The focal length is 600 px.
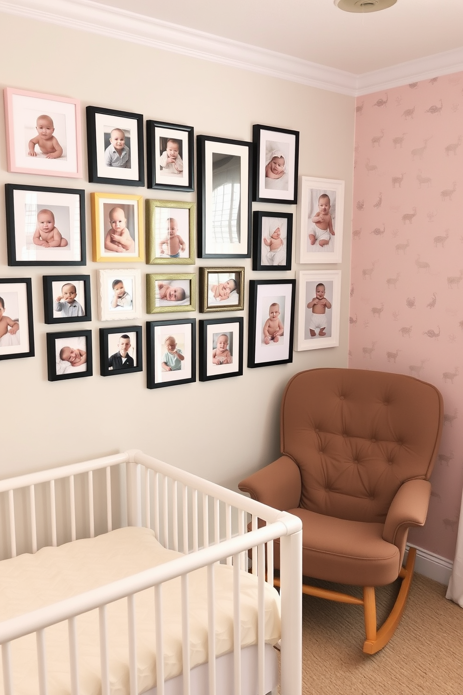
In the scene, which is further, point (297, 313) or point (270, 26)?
point (297, 313)

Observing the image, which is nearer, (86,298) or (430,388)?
(86,298)

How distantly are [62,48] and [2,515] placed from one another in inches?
66.1

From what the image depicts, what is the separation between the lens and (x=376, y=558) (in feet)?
7.36

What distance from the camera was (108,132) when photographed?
2.22 m

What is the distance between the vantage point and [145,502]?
2.50 m

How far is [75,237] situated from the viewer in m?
2.19

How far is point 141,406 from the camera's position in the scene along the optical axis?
2.47 metres

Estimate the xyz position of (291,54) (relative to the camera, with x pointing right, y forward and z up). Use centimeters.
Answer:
(27, 266, 131)

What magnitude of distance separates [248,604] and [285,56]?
226 cm

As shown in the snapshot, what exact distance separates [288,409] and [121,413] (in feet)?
2.82

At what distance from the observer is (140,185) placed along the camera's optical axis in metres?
2.32

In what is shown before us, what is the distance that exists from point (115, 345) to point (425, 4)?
1.68m

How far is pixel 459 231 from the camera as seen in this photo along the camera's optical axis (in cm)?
270

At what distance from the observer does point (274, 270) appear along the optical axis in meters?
2.85

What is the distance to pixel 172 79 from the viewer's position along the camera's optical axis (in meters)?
2.39

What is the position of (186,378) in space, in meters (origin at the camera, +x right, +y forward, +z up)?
(-0.19, 2.58, -0.13)

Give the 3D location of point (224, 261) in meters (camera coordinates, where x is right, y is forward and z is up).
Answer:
(-0.03, 2.68, 0.39)

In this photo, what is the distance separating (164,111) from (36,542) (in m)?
1.73

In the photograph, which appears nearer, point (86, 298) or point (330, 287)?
point (86, 298)

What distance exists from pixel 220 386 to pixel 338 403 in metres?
0.59
